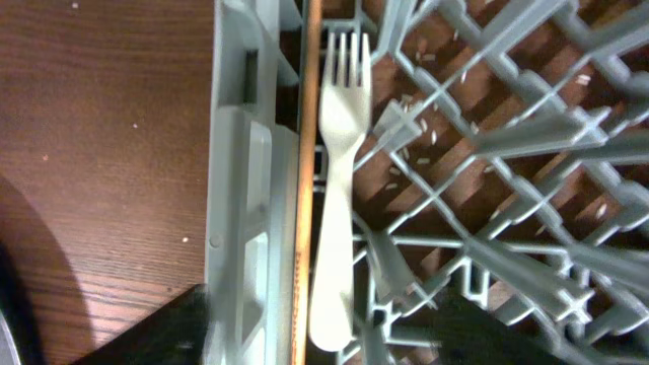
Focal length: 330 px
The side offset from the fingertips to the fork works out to 0.5 inches to the right.
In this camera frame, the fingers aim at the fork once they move up.
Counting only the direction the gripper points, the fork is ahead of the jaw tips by 4.0 inches.
